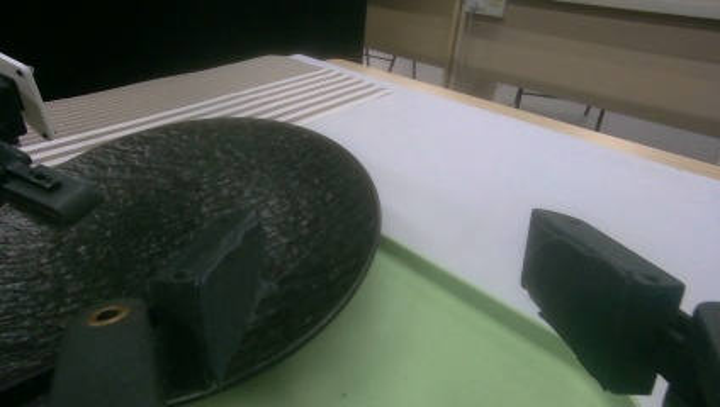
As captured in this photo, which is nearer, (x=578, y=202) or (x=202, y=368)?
(x=202, y=368)

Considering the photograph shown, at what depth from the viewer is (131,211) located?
0.873 ft

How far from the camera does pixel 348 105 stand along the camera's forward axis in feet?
1.561

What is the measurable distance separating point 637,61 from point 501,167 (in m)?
1.266

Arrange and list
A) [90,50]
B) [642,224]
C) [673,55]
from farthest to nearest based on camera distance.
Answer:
1. [673,55]
2. [90,50]
3. [642,224]

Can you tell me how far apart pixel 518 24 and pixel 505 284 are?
1413 mm

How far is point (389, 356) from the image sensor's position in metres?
0.194

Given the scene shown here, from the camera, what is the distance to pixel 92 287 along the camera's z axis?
21.9 cm

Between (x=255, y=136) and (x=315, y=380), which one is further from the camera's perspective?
(x=255, y=136)

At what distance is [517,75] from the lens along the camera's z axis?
1450mm

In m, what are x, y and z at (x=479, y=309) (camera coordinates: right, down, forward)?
(0.071, 0.063, 0.218)

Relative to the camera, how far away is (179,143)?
0.311 meters

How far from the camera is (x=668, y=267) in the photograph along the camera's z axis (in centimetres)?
26.4

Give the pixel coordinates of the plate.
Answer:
[168,185]

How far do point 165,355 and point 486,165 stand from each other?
35.2cm

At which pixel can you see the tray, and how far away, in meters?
(408, 338), 0.203 meters

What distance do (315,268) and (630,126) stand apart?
1800mm

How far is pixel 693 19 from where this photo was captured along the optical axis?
1137mm

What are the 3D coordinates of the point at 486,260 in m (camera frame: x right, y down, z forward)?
(0.090, 0.041, 0.261)
